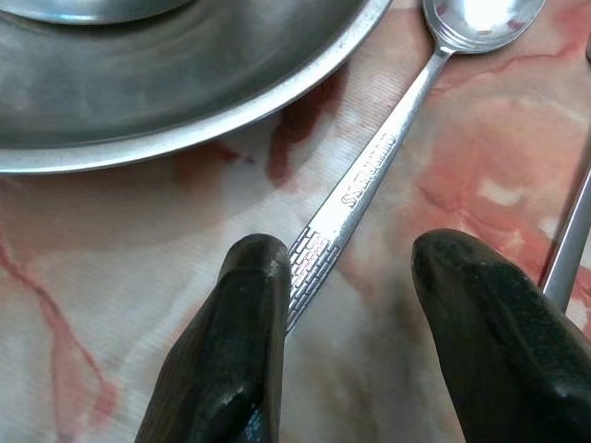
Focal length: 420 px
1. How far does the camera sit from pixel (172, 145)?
80 mm
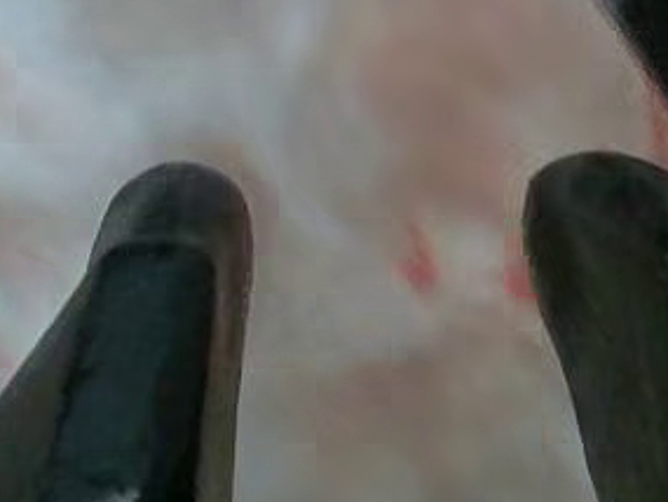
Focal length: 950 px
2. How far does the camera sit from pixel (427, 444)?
186 mm
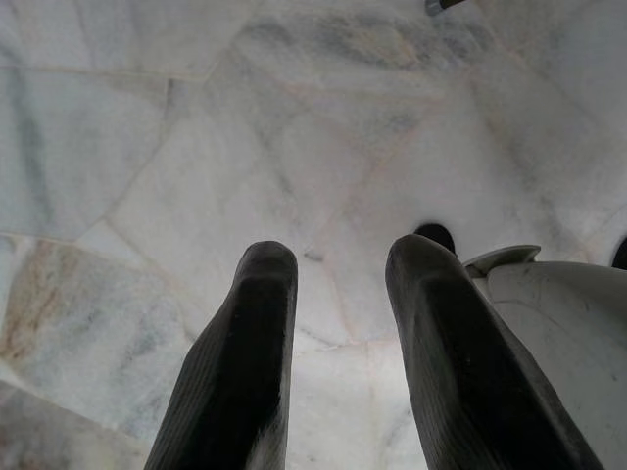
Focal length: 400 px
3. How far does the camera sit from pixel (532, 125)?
599 mm
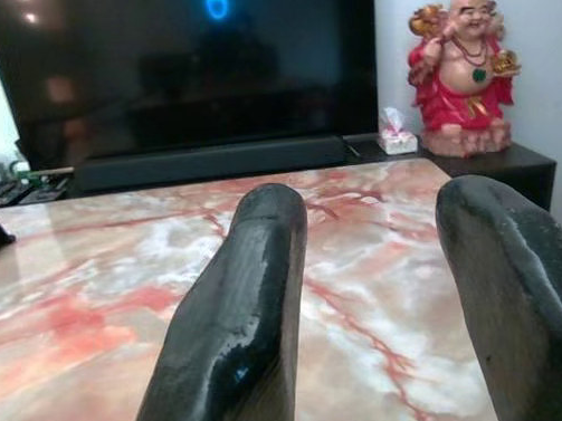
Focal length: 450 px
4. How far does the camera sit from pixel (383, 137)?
1436 mm
